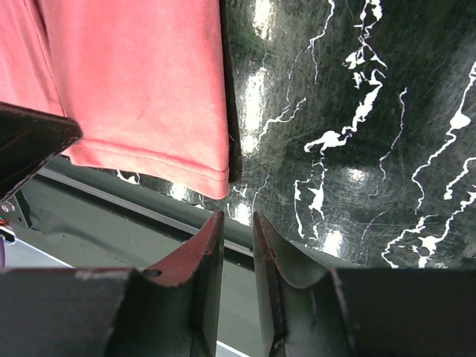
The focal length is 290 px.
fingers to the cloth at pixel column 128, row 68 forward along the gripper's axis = 9.0 centimeters
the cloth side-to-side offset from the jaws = left: 6.9 centimeters
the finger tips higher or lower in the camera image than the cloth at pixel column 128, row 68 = lower
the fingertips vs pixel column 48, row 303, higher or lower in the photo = higher
